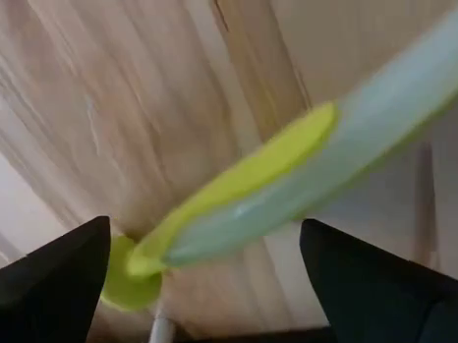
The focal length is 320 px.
planar gripper move to the handle at (279, 177) (inches) = right by 1, up by 1
distance camera to the handle at (279, 177) (inches) = 3
